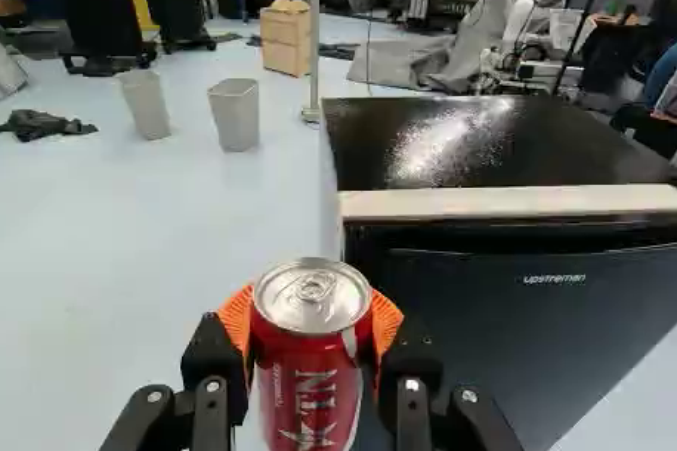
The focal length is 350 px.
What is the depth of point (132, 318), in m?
1.23
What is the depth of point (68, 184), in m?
1.94
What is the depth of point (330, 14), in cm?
669.1
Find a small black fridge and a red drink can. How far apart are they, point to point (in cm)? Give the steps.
Small black fridge: pixel (540, 244), depth ≈ 39.1 cm
Red drink can: pixel (296, 392), depth ≈ 16.9 cm
Offset in the image plane ≈ 26.8 cm
Depth offset = 39.1 - 16.9 = 22.2 cm
Distance = √(offset in the image plane² + depth offset²) = √(26.8² + 22.2²) = 34.8 cm
